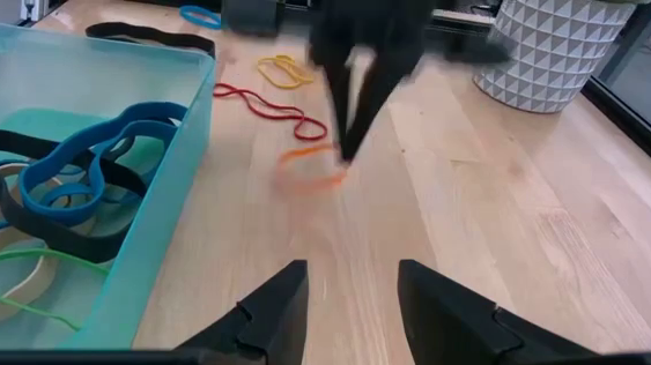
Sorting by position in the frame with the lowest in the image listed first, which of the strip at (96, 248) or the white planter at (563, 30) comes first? The strip.
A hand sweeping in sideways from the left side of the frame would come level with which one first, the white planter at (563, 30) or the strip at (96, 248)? The strip.
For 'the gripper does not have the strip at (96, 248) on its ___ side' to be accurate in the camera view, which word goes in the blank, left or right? Right.
